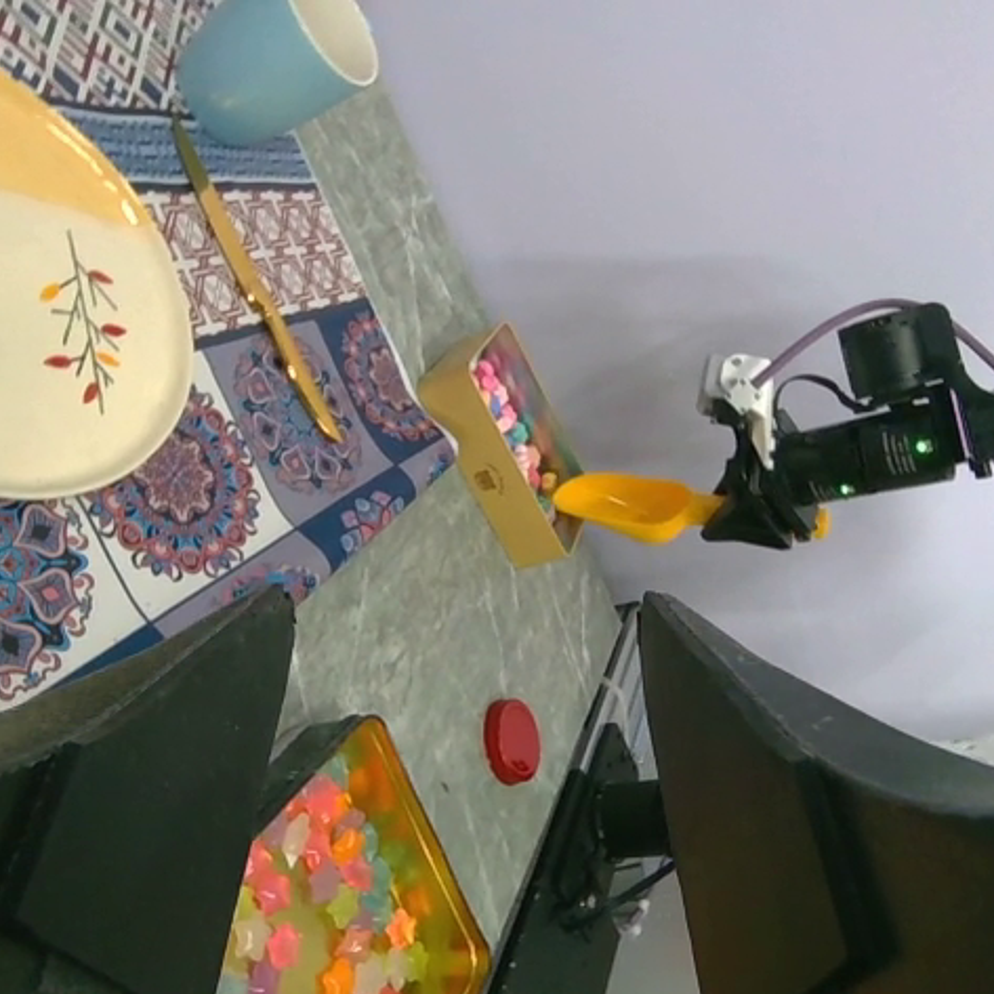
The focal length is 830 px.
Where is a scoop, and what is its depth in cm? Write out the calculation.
Location: (648, 509)
Opposite edges: (560, 486), (705, 523)
Apparent span = √((705 - 560)² + (523 - 486)²) = 150 px
True span ≈ 13.3 cm
Distance from the camera = focal length × true span / apparent span = 830 × 13.3 / 150 = 73.6 cm
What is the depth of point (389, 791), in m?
0.457
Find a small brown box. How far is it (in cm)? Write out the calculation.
Location: (530, 536)
Opposite edges: (458, 346), (562, 555)
Apparent span = √((562 - 458)² + (555 - 346)²) = 233 px
True span ≈ 19.4 cm
Distance from the camera = focal length × true span / apparent span = 830 × 19.4 / 233 = 69.1 cm
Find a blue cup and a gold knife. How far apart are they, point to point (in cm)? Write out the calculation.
Blue cup: pixel (263, 64), depth ≈ 46.8 cm
Gold knife: pixel (251, 282), depth ≈ 50.8 cm
Difference across the image ≈ 11.6 cm
Depth difference = 50.8 - 46.8 = 4.0 cm
Straight-line distance = √(difference across the image² + depth difference²) = √(11.6² + 4.0²) = 12.3 cm
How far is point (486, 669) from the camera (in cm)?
63.8
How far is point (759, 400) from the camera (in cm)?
56.1
